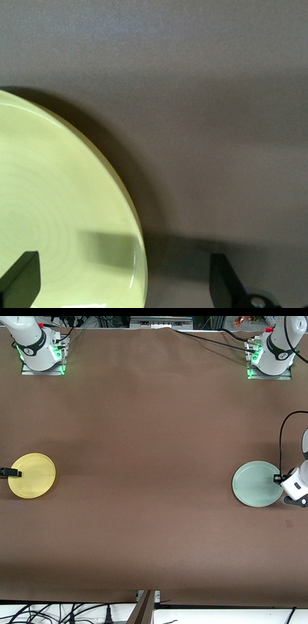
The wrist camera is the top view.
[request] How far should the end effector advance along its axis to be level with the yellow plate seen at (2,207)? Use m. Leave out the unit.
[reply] 0.018
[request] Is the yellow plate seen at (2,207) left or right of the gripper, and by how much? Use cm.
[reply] left: 7.8
